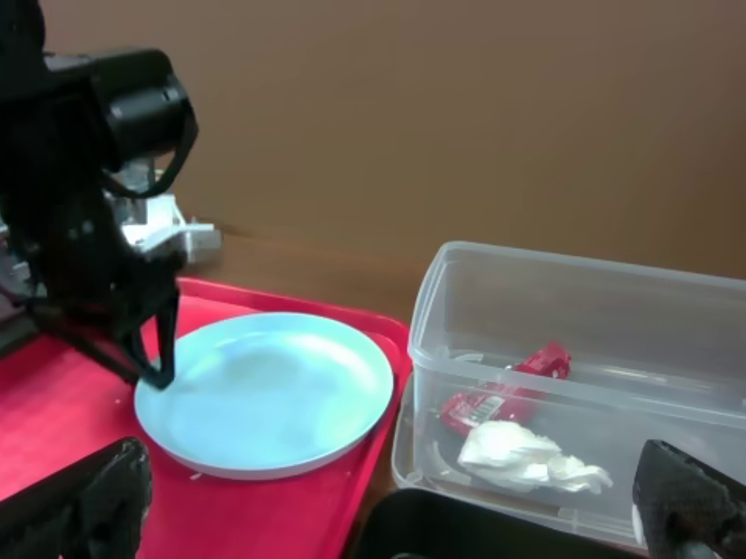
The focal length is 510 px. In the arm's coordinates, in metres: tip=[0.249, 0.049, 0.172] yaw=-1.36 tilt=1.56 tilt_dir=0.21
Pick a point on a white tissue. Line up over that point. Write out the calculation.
White tissue: at (510, 457)
Where the gripper would land: below the image
Gap right in the image: about 0.078 m
Gap up in the image: about 0.151 m
Image right, in the arm's axes = (cos(yaw), sin(yaw)) = (cos(-1.36), sin(-1.36)) = (0.209, -0.978)
Image up, in the arm's axes = (-sin(yaw), cos(yaw)) = (0.978, 0.209)
Move = gap right * image right + gap up * image up = 0.078 * (0.209, -0.978) + 0.151 * (0.978, 0.209) = (0.164, -0.045) m
Target = tip + move = (0.249, 0.049) + (0.164, -0.045) = (0.413, 0.004) m
Length of the move = sqrt(0.164^2 + (-0.045)^2) = 0.170 m
Already lined up (within 0.02 m)? 0.170 >= 0.02, so no
